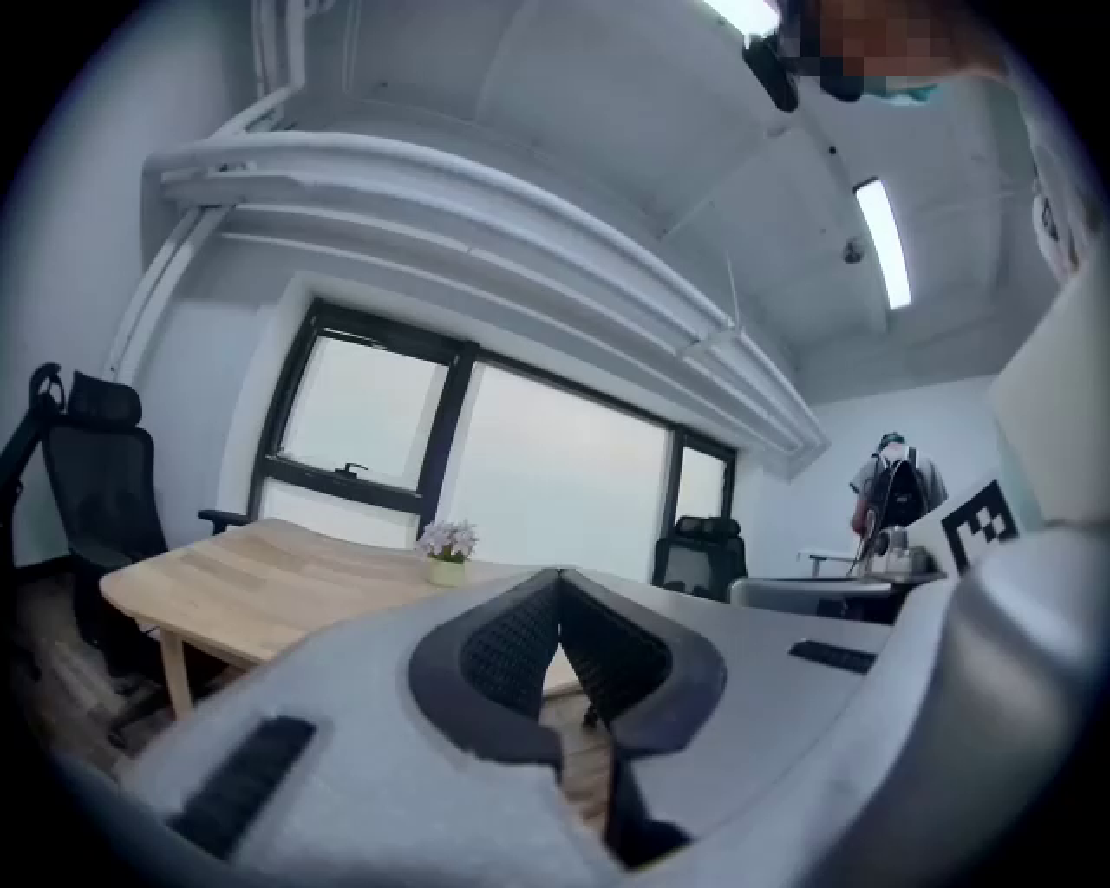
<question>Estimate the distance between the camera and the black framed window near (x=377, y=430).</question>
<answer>120.4cm</answer>
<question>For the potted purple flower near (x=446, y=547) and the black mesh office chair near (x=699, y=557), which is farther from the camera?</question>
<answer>the black mesh office chair</answer>
